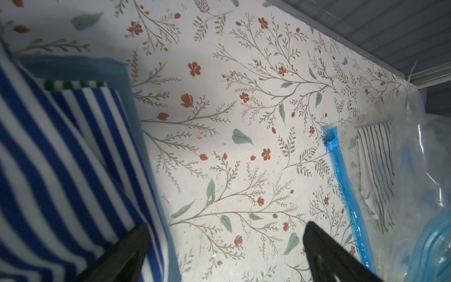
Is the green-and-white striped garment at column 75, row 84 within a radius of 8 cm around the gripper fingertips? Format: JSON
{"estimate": false}
